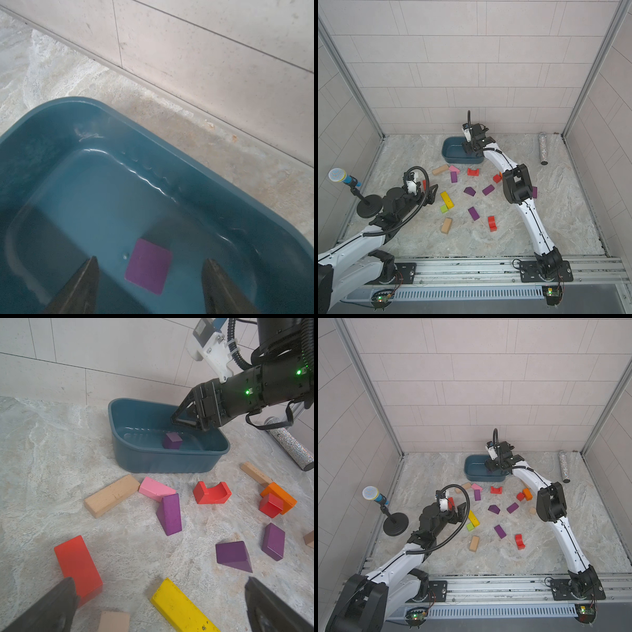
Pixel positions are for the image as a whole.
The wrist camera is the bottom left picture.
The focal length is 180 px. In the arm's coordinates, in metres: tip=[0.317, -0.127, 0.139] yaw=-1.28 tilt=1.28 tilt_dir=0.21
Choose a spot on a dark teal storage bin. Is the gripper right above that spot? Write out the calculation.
Dark teal storage bin: pixel (162, 462)
Where the gripper would land: (131, 623)
Gap right in the picture ≈ 0.025 m
Gap up in the picture ≈ 0.222 m
Picture right, in the arm's axes = (cos(yaw), sin(yaw)) = (cos(-1.28), sin(-1.28)) = (0.287, -0.958)
Picture up, in the arm's axes = (-sin(yaw), cos(yaw)) = (0.958, 0.287)
Move = gap right * picture right + gap up * picture up = 0.025 * (0.287, -0.958) + 0.222 * (0.958, 0.287) = (0.220, 0.040) m
Goal = tip + move = (0.317, -0.127) + (0.220, 0.040) = (0.537, -0.087) m
Distance to move = sqrt(0.220^2 + 0.040^2) = 0.224 m
Lined up (within 0.02 m)? 0.224 >= 0.02, so no
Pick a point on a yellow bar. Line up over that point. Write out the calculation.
Yellow bar: pixel (180, 608)
Where the gripper would land: (131, 623)
Gap right in the picture ≈ 0.053 m
Gap up in the picture ≈ 0.013 m
Picture right, in the arm's axes = (cos(yaw), sin(yaw)) = (cos(-1.28), sin(-1.28)) = (0.287, -0.958)
Picture up, in the arm's axes = (-sin(yaw), cos(yaw)) = (0.958, 0.287)
Move = gap right * picture right + gap up * picture up = 0.053 * (0.287, -0.958) + 0.013 * (0.958, 0.287) = (0.028, -0.047) m
Goal = tip + move = (0.317, -0.127) + (0.028, -0.047) = (0.345, -0.174) m
Distance to move = sqrt(0.028^2 + (-0.047)^2) = 0.055 m
Lined up already (within 0.02 m)? 0.055 >= 0.02, so no
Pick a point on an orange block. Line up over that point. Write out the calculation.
Orange block: pixel (280, 495)
Where the gripper would land: (131, 623)
Gap right in the picture ≈ 0.286 m
Gap up in the picture ≈ 0.208 m
Picture right, in the arm's axes = (cos(yaw), sin(yaw)) = (cos(-1.28), sin(-1.28)) = (0.287, -0.958)
Picture up, in the arm's axes = (-sin(yaw), cos(yaw)) = (0.958, 0.287)
Move = gap right * picture right + gap up * picture up = 0.286 * (0.287, -0.958) + 0.208 * (0.958, 0.287) = (0.281, -0.214) m
Goal = tip + move = (0.317, -0.127) + (0.281, -0.214) = (0.598, -0.341) m
Distance to move = sqrt(0.281^2 + (-0.214)^2) = 0.353 m
Lined up already (within 0.02 m)? 0.353 >= 0.02, so no
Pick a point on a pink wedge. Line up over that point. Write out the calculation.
Pink wedge: pixel (153, 488)
Where the gripper would land: (131, 623)
Gap right in the picture ≈ 0.014 m
Gap up in the picture ≈ 0.172 m
Picture right, in the arm's axes = (cos(yaw), sin(yaw)) = (cos(-1.28), sin(-1.28)) = (0.287, -0.958)
Picture up, in the arm's axes = (-sin(yaw), cos(yaw)) = (0.958, 0.287)
Move = gap right * picture right + gap up * picture up = 0.014 * (0.287, -0.958) + 0.172 * (0.958, 0.287) = (0.169, 0.036) m
Goal = tip + move = (0.317, -0.127) + (0.169, 0.036) = (0.486, -0.091) m
Distance to move = sqrt(0.169^2 + 0.036^2) = 0.173 m
Lined up already (within 0.02 m)? 0.173 >= 0.02, so no
